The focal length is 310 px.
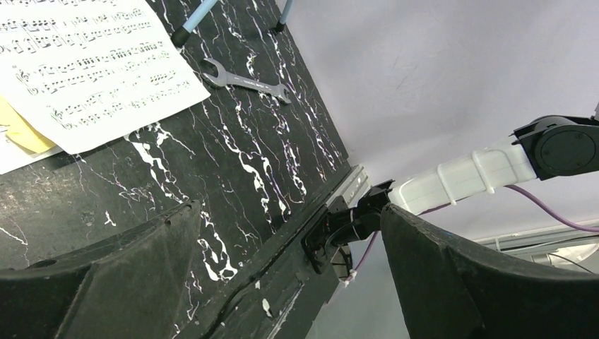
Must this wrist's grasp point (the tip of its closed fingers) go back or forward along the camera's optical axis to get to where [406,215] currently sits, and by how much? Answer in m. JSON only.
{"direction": "back", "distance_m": 0.027}

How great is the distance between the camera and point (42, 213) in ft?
0.808

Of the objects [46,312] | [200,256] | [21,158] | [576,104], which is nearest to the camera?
[46,312]

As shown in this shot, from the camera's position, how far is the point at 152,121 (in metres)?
0.344

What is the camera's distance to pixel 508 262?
77mm

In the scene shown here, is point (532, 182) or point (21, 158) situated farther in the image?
point (532, 182)

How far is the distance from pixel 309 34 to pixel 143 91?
0.524 m

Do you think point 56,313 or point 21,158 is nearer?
point 56,313

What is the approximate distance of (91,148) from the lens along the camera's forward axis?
0.288 meters

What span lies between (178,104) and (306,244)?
298 mm

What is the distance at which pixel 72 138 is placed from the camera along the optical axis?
274 mm

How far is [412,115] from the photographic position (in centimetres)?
72.8

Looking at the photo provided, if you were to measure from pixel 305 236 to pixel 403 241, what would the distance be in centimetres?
41.9

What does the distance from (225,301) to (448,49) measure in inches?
25.66

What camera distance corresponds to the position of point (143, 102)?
1.141 feet

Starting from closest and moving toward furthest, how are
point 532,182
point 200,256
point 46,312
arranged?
point 46,312 < point 200,256 < point 532,182

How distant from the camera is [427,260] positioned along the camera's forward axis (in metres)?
0.098

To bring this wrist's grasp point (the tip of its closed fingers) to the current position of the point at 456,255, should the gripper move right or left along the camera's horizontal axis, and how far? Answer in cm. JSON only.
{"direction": "right", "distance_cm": 4.7}

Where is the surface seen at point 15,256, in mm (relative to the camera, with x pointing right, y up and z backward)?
(-208, -63, -225)

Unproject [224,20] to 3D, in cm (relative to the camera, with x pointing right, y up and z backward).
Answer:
(-12.4, 27.0, -54.1)

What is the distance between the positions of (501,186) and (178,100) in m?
0.443

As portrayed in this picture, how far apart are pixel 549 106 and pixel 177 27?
2.335 feet

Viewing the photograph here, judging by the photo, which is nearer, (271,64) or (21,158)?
(21,158)

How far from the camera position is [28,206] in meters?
0.240

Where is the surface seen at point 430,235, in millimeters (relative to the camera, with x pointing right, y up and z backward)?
(45, -21, -100)

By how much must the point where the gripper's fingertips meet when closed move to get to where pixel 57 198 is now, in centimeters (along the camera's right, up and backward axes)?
(-19.9, -0.4, -10.8)

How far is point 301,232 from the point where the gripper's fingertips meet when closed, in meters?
0.389
